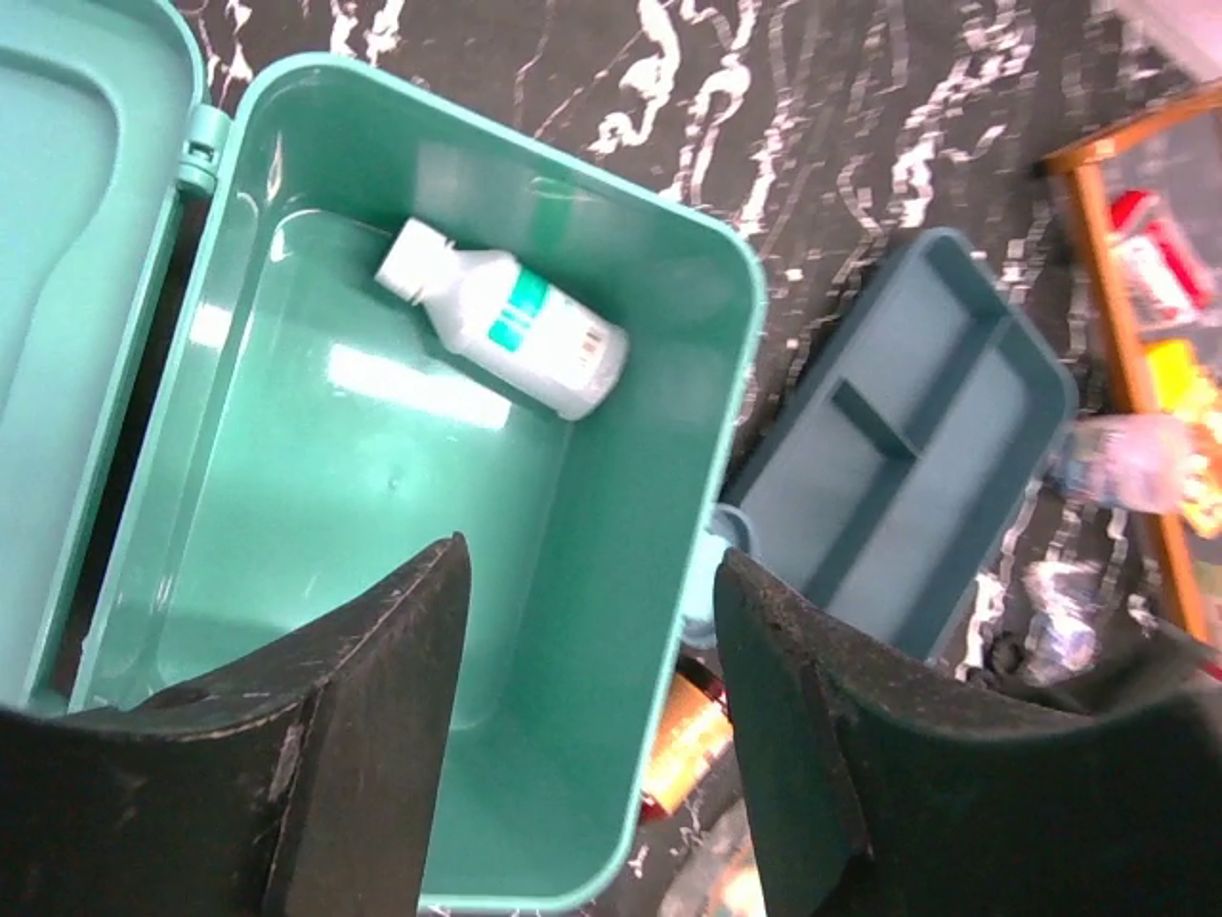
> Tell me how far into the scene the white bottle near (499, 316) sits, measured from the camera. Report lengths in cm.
28.5
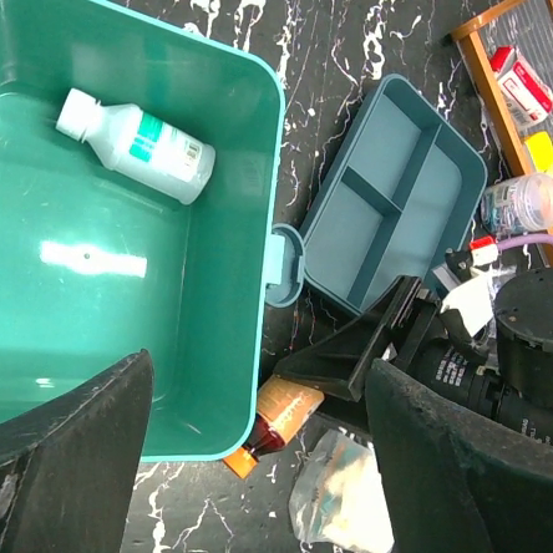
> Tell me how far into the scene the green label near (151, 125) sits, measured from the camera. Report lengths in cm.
31.4
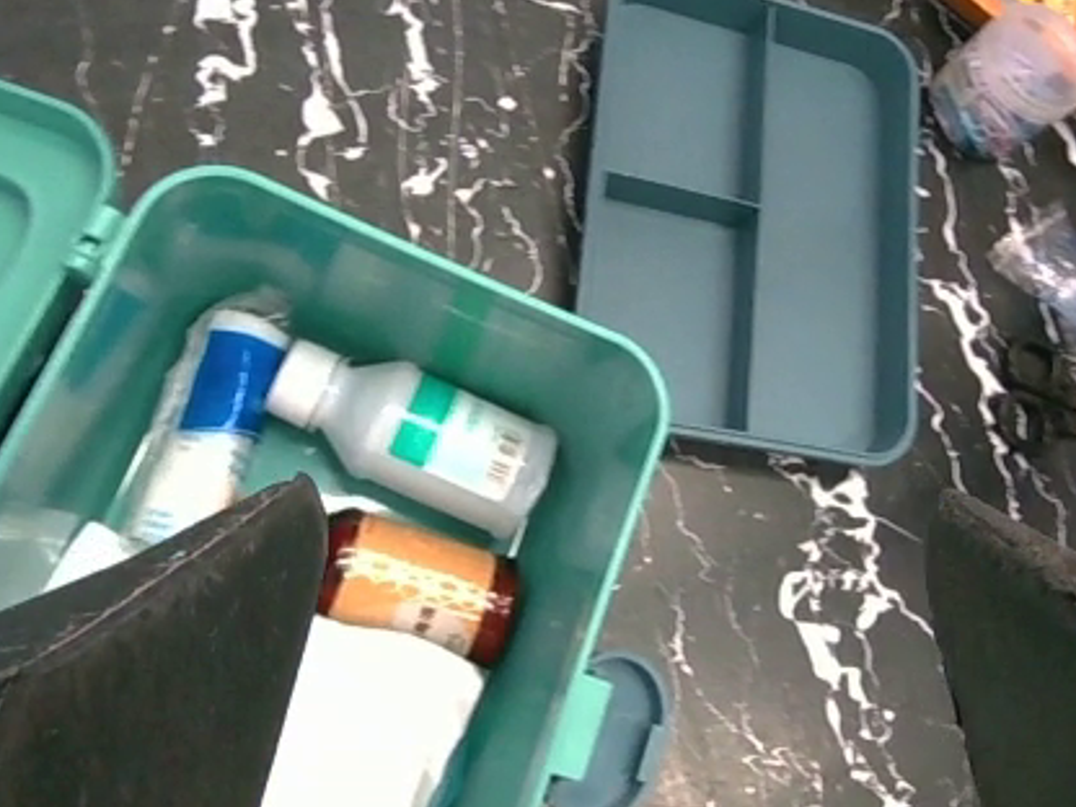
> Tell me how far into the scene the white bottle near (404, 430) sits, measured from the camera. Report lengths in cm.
35.1
